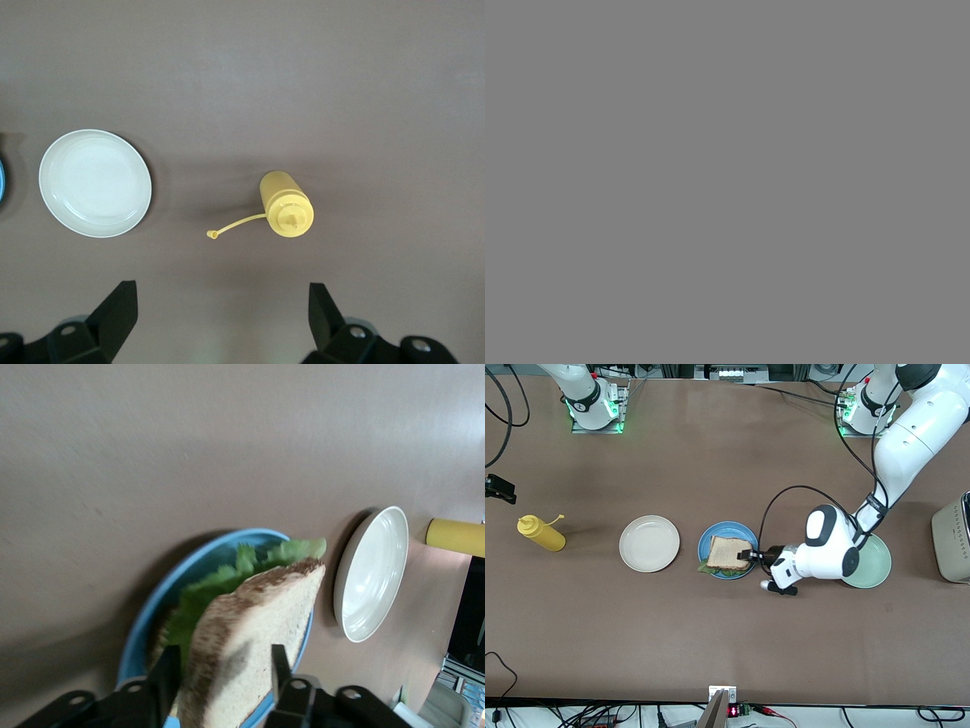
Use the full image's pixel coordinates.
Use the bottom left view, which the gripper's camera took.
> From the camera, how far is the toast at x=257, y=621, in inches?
About 6.2 in
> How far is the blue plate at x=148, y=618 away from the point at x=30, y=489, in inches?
About 3.8 in
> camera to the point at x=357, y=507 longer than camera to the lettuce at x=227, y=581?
Yep
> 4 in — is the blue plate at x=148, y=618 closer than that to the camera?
Nope
